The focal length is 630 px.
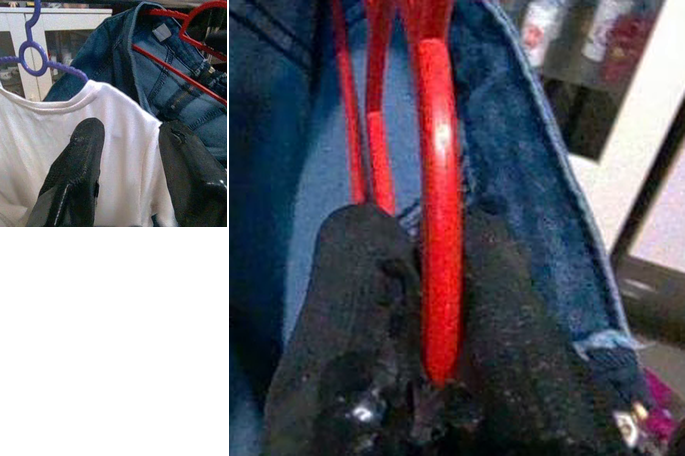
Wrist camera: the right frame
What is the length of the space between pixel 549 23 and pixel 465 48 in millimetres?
720

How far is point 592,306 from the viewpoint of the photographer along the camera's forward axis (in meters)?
0.134

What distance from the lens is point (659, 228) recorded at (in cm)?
89.6

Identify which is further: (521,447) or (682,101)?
(682,101)

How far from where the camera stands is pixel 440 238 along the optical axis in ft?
0.220

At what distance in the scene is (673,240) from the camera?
0.901m

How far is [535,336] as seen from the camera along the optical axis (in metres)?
0.066

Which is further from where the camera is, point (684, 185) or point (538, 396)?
point (684, 185)

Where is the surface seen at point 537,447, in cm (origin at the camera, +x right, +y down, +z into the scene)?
(0.7, 1.9, 5.8)

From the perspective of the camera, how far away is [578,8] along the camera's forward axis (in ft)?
2.645

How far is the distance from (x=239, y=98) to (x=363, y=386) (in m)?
0.155

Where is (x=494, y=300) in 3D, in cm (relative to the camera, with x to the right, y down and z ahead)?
(0.4, 0.8, 6.9)

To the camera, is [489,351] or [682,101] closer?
[489,351]

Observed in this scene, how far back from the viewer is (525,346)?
6.4 cm

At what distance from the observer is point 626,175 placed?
84.5cm

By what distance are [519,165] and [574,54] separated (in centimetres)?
73.6

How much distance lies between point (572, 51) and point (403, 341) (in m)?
0.820

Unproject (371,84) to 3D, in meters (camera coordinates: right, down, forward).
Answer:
(-0.020, -0.034, 0.145)

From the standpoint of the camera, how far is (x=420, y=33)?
0.075 m

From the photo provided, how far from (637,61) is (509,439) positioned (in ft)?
2.609

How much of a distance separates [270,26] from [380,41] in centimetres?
7.9
